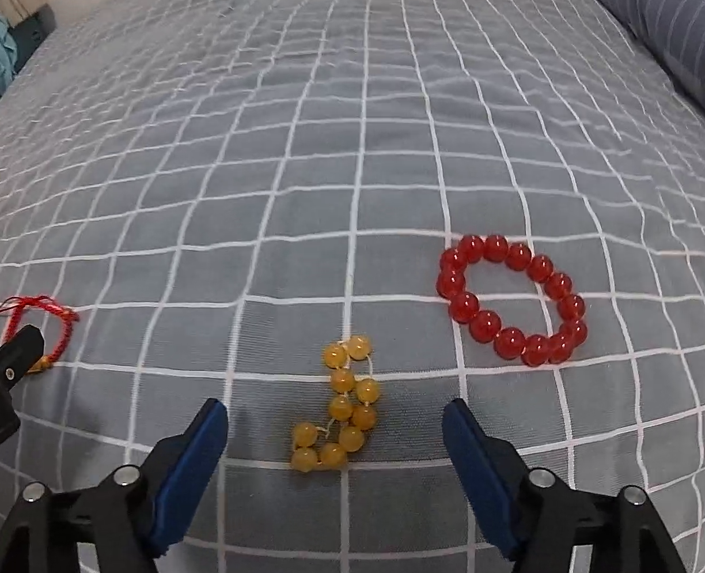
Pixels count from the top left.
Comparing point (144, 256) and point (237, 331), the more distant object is point (144, 256).
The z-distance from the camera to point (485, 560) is 4.1 in.
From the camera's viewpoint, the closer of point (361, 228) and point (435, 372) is point (435, 372).
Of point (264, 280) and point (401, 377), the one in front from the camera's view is point (401, 377).
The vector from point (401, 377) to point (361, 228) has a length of 3.2 in.
